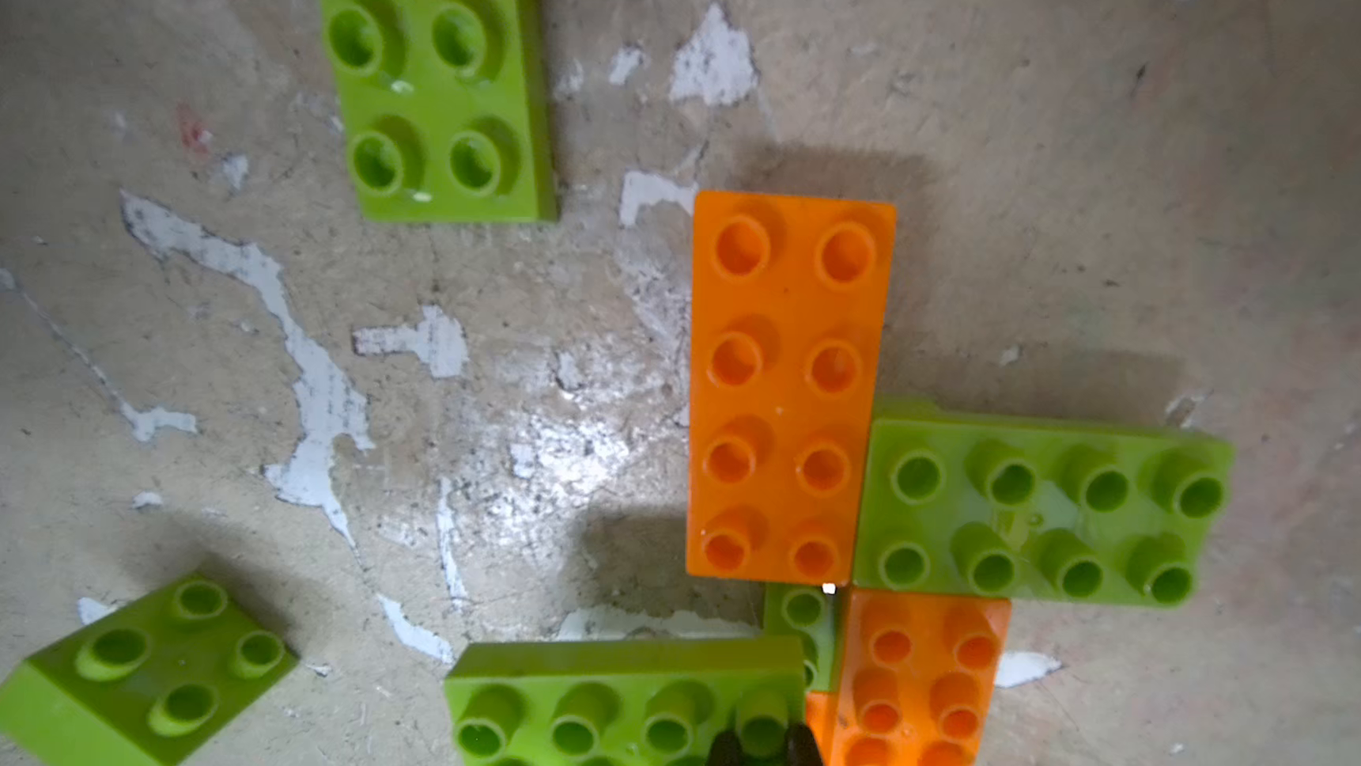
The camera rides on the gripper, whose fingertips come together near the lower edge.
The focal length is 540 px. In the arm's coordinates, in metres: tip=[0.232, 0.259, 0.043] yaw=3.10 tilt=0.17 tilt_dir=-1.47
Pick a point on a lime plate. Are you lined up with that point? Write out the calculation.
Lime plate: pixel (623, 732)
Where the gripper would land: (758, 759)
Error right in the picture: about -0.024 m
Error up in the picture: about 0.003 m
Picture right, in the arm's axes = (cos(yaw), sin(yaw)) = (cos(3.10), sin(3.10)) = (-0.999, 0.042)
Picture up, in the arm's axes = (-sin(yaw), cos(yaw)) = (-0.042, -0.999)
Move = error right * picture right + error up * picture up = -0.024 * (-0.999, 0.042) + 0.003 * (-0.042, -0.999) = (0.024, -0.004) m
Goal = tip + move = (0.232, 0.259) + (0.024, -0.004) = (0.256, 0.255) m
Length of the move = sqrt(0.024^2 + (-0.004)^2) = 0.024 m
Lined up (within 0.02 m)? 0.024 >= 0.02, so no
